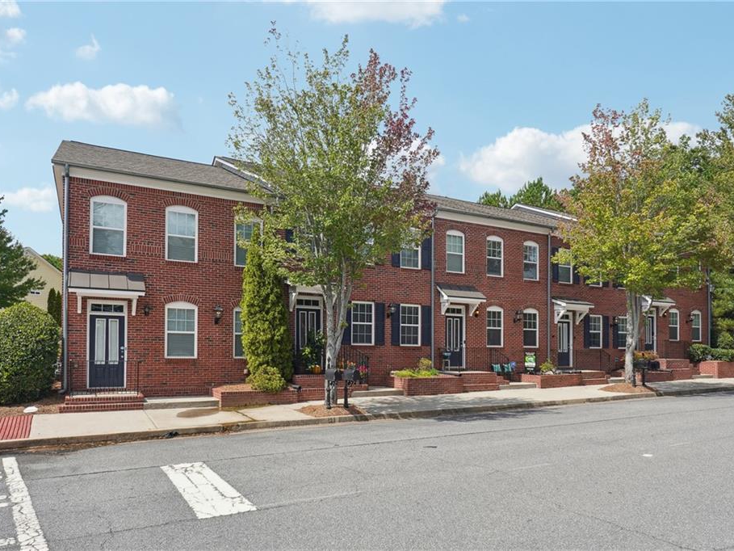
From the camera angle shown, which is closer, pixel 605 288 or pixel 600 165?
pixel 600 165

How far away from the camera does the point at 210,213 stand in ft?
59.1

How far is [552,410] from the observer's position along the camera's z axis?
56.5 ft

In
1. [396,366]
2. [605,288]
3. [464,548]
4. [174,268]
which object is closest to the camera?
[464,548]

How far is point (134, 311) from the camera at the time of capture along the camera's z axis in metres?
16.5

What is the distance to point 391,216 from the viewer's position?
15352 mm

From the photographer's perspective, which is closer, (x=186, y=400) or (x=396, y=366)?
(x=186, y=400)

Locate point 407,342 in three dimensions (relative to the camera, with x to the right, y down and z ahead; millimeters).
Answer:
(1398, 2336, 21329)

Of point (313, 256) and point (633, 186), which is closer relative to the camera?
point (313, 256)

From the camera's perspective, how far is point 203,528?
6.30 metres

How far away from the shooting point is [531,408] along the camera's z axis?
17550 millimetres

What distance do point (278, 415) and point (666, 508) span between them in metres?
9.23

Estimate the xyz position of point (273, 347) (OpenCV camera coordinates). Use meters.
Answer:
(-2.58, 1.99, 16.95)

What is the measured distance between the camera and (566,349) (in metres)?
25.7

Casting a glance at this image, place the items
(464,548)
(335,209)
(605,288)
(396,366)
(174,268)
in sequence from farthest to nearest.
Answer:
(605,288) > (396,366) > (174,268) > (335,209) > (464,548)

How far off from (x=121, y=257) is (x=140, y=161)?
3921 millimetres

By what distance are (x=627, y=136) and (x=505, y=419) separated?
39.0ft

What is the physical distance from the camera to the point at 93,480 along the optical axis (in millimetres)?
8450

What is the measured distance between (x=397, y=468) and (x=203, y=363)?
9925mm

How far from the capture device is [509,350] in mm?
23598

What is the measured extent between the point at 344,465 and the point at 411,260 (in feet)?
42.2

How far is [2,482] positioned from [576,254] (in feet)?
63.4

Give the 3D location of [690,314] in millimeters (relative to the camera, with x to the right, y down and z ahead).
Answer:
(16085, 1945, 30590)
